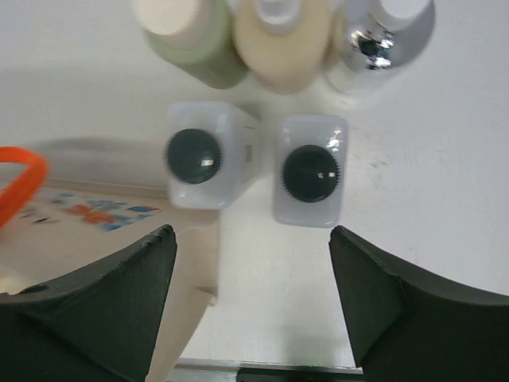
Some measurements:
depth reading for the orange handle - 24 cm.
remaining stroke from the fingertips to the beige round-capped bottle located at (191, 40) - 15 cm.
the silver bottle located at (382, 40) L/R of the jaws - Right.
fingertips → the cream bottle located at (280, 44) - 15 cm.
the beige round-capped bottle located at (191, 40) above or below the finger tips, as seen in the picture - Above.
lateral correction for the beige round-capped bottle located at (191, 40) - Left.
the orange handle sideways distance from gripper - Left 17 cm.
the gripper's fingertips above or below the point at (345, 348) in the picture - Above.
